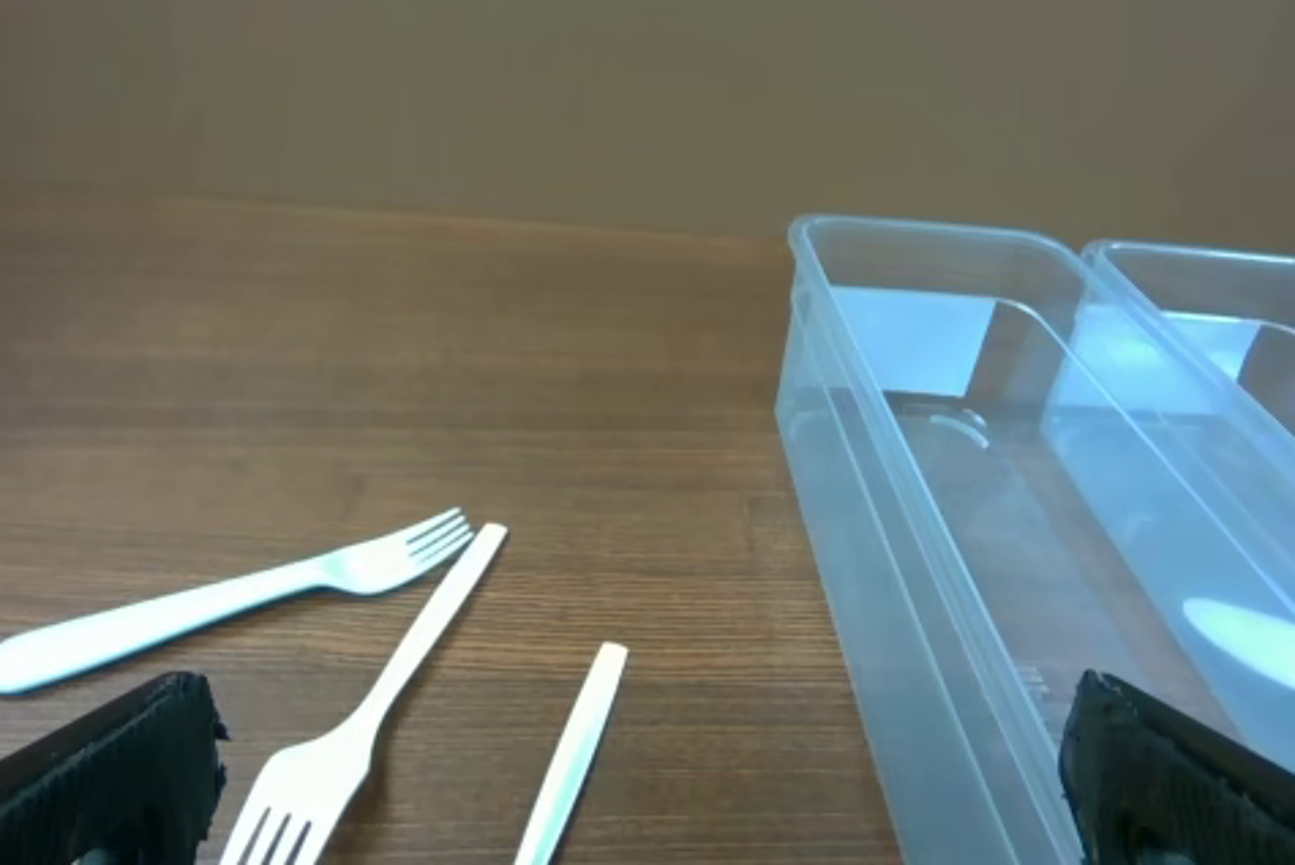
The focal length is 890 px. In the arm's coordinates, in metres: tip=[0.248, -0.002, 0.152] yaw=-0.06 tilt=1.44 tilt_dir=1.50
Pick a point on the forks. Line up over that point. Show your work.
Forks: pixel (219, 604)
Going straight down, the gripper lands: below the picture
Error right in the picture ~ -0.131 m
Error up in the picture ~ 0.153 m
Picture right, in the arm's axes = (cos(yaw), sin(yaw)) = (cos(-0.06), sin(-0.06)) = (0.998, -0.060)
Picture up, in the arm's axes = (-sin(yaw), cos(yaw)) = (0.060, 0.998)
Move = error right * picture right + error up * picture up = -0.131 * (0.998, -0.060) + 0.153 * (0.060, 0.998) = (-0.122, 0.161) m
Target = tip + move = (0.248, -0.002) + (-0.122, 0.161) = (0.126, 0.159) m
Distance to move = sqrt((-0.122)**2 + 0.161**2) = 0.202 m
Lined up already (within 0.02 m)? 0.202 >= 0.02, so no
